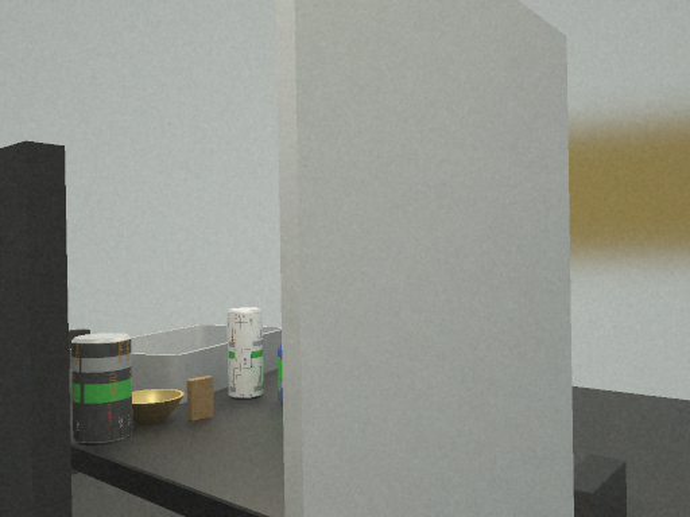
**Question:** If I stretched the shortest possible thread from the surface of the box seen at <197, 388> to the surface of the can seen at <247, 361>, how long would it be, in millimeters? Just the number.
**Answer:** 85

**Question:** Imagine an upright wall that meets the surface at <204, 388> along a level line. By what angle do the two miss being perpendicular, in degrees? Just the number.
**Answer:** 90

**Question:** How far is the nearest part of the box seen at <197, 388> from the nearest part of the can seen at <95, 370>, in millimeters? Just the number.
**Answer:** 77

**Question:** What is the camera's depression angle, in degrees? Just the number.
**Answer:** 0

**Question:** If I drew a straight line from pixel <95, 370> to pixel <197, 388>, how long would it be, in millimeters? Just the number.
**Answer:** 146

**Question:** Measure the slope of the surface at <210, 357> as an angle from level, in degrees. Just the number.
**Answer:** 90

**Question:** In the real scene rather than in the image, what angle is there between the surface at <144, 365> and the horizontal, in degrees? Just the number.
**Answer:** 90

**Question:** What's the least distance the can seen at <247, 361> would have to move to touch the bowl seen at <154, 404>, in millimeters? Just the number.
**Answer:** 99

